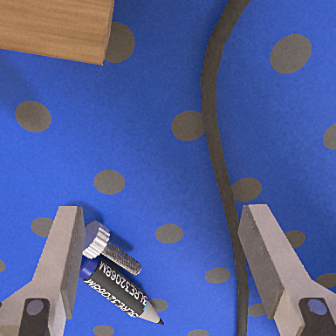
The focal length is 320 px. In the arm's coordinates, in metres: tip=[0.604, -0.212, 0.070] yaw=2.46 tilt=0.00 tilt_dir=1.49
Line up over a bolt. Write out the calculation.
Bolt: at (100, 244)
Where the gripper would land: (156, 164)
Error right in the image ≈ -0.030 m
Error up in the image ≈ -0.041 m
Image right, in the arm's axes = (cos(yaw), sin(yaw)) = (cos(2.46), sin(2.46)) = (-0.777, 0.630)
Image up, in the arm's axes = (-sin(yaw), cos(yaw)) = (-0.630, -0.777)
Move = error right × image right + error up × image up = -0.030 × (-0.777, 0.630) + (-0.041) × (-0.630, -0.777) = (0.049, 0.013) m
Target = tip + move = (0.604, -0.212) + (0.049, 0.013) = (0.653, -0.199) m
Length of the move = √(0.049² + 0.013²) = 0.051 m
Lined up already (within 0.02 m)? 0.051 ≥ 0.02, so no
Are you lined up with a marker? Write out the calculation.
Marker: at (117, 289)
Where the gripper would land: (156, 164)
Error right in the image ≈ -0.022 m
Error up in the image ≈ -0.082 m
Image right, in the arm's axes = (cos(yaw), sin(yaw)) = (cos(2.46), sin(2.46)) = (-0.777, 0.630)
Image up, in the arm's axes = (-sin(yaw), cos(yaw)) = (-0.630, -0.777)
Move = error right × image right + error up × image up = -0.022 × (-0.777, 0.630) + (-0.082) × (-0.630, -0.777) = (0.069, 0.050) m
Target = tip + move = (0.604, -0.212) + (0.069, 0.050) = (0.673, -0.162) m
Length of the move = √(0.069² + 0.050²) = 0.085 m
Lined up (within 0.02 m)? 0.085 ≥ 0.02, so no
